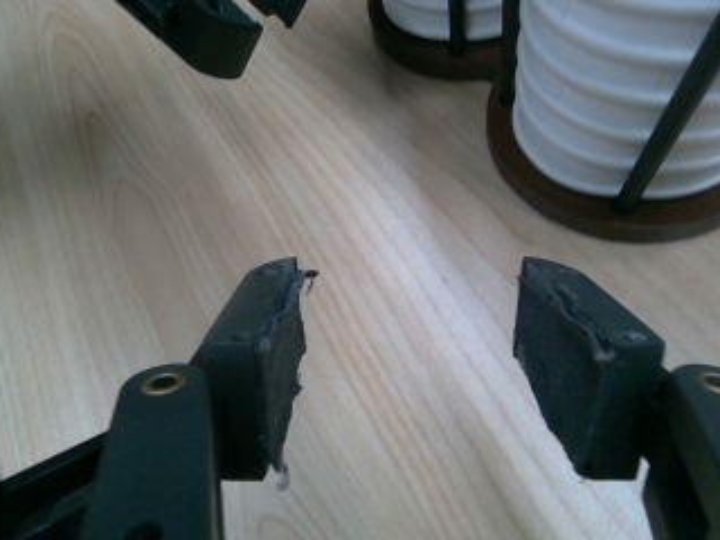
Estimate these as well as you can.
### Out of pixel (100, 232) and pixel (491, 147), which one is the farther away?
pixel (100, 232)

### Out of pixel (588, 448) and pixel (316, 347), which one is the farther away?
pixel (316, 347)

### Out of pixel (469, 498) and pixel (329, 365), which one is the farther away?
pixel (329, 365)

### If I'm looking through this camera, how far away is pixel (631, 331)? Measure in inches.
~2.8 in

